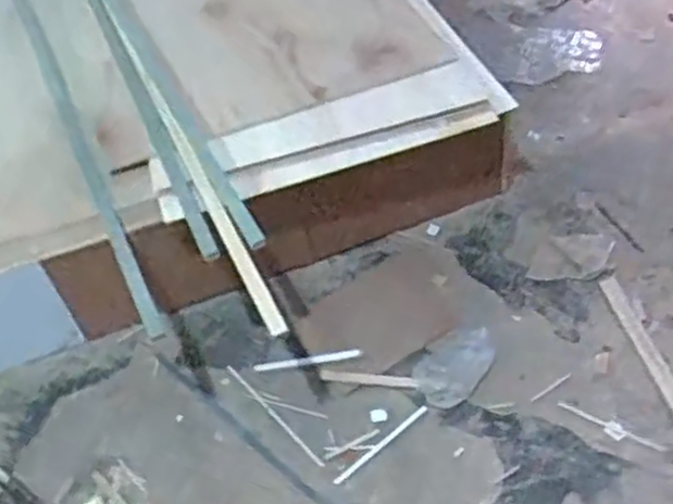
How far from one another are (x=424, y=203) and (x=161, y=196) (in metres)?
0.671

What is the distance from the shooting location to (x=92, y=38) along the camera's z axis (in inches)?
87.12

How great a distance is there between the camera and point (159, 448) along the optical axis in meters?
1.775

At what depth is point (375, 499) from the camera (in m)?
1.633

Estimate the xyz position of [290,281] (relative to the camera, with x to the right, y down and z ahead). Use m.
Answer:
(-0.116, 0.077, 2.020)

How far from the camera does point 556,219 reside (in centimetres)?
203.7

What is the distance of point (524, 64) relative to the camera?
8.006 ft

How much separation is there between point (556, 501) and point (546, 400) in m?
0.234

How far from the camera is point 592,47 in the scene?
243.0 centimetres

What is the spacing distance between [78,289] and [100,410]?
11.78 inches

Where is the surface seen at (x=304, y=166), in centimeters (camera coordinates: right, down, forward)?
(-7.2, -19.8, 181.6)

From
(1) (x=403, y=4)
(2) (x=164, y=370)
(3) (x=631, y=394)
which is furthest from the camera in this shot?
(1) (x=403, y=4)

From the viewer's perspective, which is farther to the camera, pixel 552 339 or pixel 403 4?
pixel 403 4

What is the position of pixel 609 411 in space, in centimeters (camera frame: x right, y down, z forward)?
(59.8, 34.9, 167.4)

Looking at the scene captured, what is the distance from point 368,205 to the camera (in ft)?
6.505

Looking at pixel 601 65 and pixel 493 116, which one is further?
pixel 601 65

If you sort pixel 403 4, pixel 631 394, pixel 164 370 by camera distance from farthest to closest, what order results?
pixel 403 4, pixel 164 370, pixel 631 394

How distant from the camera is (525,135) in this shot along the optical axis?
2.209 metres

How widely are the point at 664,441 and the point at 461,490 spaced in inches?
17.33

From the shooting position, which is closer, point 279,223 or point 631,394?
point 631,394

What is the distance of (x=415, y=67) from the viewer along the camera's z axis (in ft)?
7.197

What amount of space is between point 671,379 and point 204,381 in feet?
3.529

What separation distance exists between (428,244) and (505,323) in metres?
0.330
